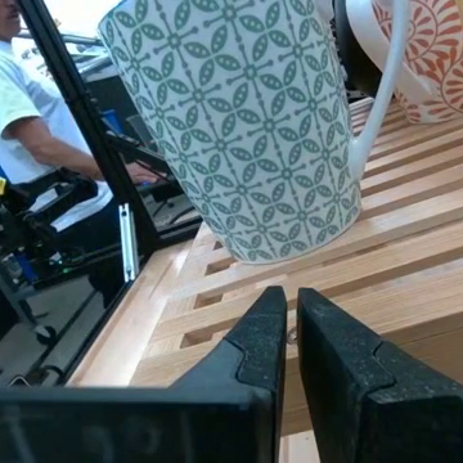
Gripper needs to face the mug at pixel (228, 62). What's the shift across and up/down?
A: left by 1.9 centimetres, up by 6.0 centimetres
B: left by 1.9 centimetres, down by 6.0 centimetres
A
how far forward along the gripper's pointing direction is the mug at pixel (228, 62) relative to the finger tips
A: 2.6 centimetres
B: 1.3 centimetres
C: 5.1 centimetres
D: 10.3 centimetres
C
